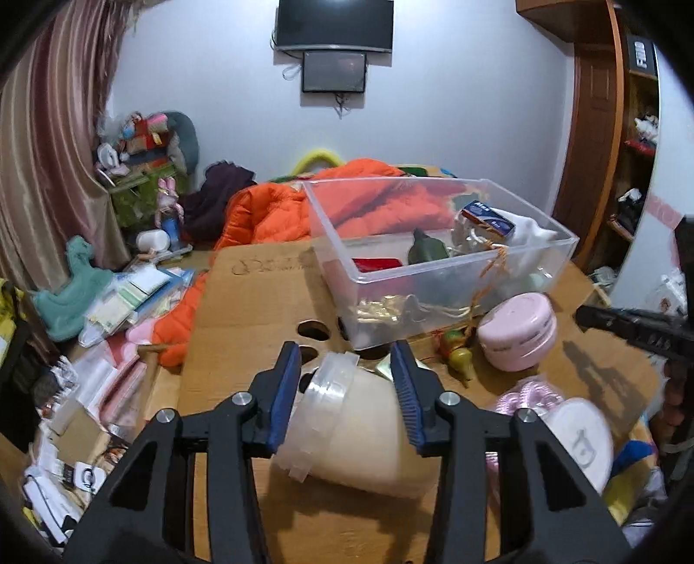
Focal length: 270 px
<question>Camera distance of the spot at (351, 438) in metres?</question>
<answer>Around 0.08 m</answer>
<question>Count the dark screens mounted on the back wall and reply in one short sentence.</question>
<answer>There are two dark screens on the back wall.</answer>
<question>Can you estimate how far the spot at (351, 438) is from the surface at (305, 85) in metres?</question>
<answer>Around 1.77 m</answer>
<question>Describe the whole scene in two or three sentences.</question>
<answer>A wooden table in a cluttered room holds a clear plastic bin of assorted items, with several small objects in front of it and the gripper's black and blue fingers in the foreground. A bright orange puffy garment or cover lies behind the table, and piles of papers, toys and other belongings fill the left side. Curtains hang at the left, and open shelves stand at the right.</answer>
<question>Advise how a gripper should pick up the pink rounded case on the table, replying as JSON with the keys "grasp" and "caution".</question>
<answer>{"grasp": "Close the jaws gently around its opposite sides and lift it straight up.", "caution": "Its surface looks smooth and rounded, so it could slip, and it sits close to other items that could get knocked."}</answer>
